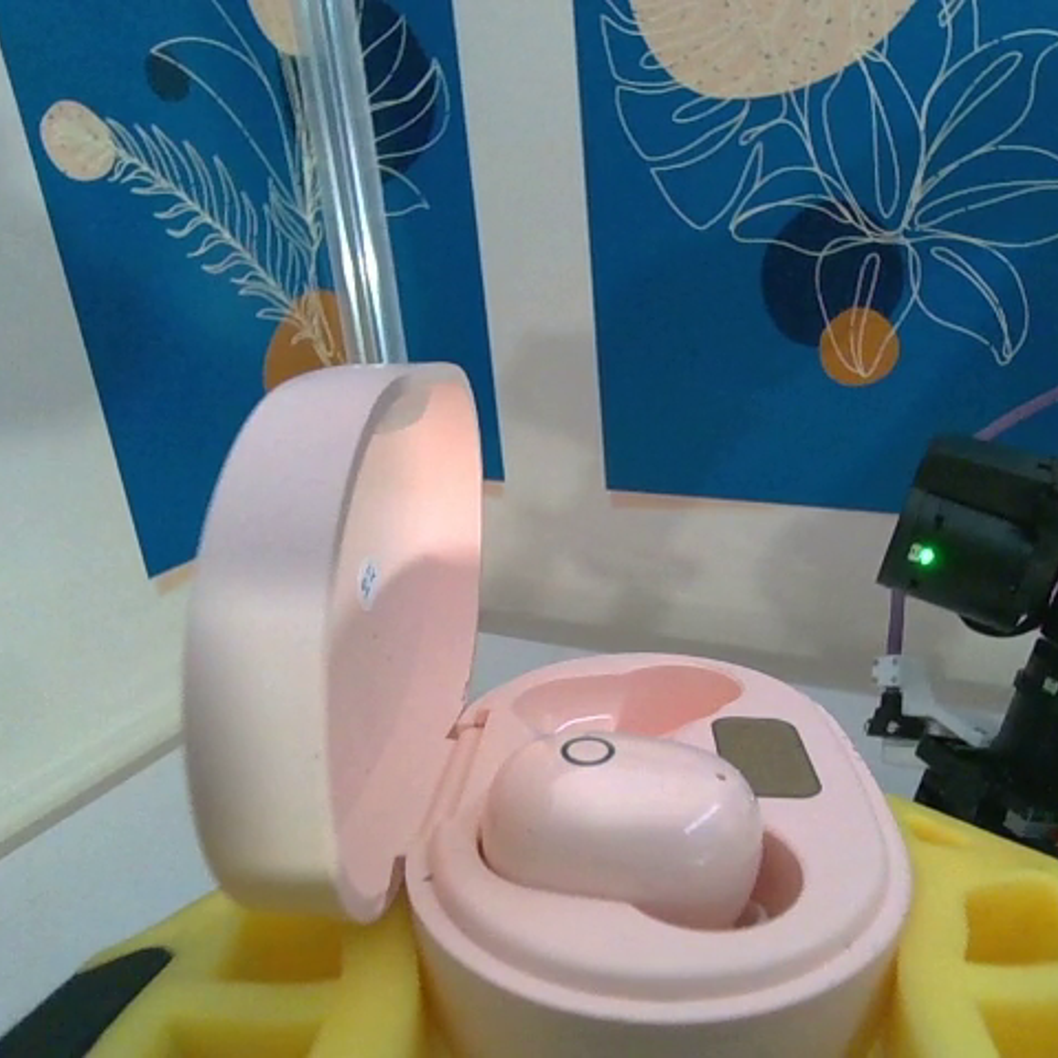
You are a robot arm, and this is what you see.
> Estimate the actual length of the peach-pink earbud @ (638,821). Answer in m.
0.02 metres
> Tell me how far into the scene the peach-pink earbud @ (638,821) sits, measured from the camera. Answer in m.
0.06 metres
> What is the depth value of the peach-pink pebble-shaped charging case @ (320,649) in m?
0.05 metres
